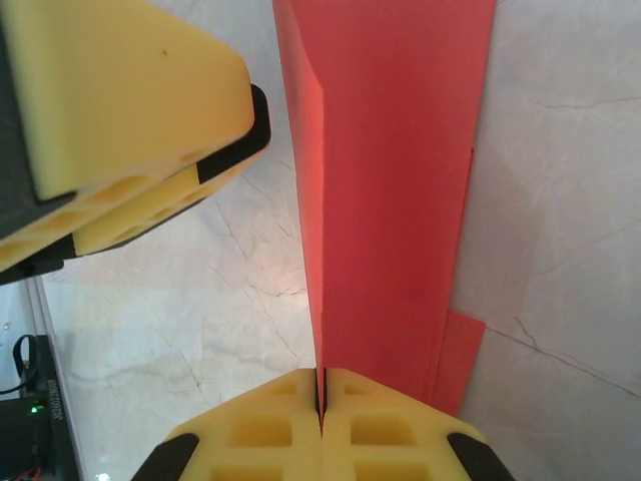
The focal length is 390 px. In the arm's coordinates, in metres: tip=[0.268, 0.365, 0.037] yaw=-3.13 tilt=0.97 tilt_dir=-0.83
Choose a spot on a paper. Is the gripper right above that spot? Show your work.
Paper: at (391, 180)
Going straight down, the gripper lands at: (381, 379)
Error right in the picture ~ 0.010 m
Error up in the picture ~ 0.055 m
Picture right, in the arm's axes = (cos(yaw), sin(yaw)) = (cos(-3.13), sin(-3.13)) = (-1.000, -0.012)
Picture up, in the arm's axes = (-sin(yaw), cos(yaw)) = (0.012, -1.000)
Move = error right * picture right + error up * picture up = 0.010 * (-1.000, -0.012) + 0.055 * (0.012, -1.000) = (-0.009, -0.055) m
New position = tip + move = (0.268, 0.365) + (-0.009, -0.055) = (0.259, 0.310) m
Length of the move = sqrt((-0.009)**2 + (-0.055)**2) = 0.056 m
Lined up (within 0.02 m)? 0.056 >= 0.02, so no
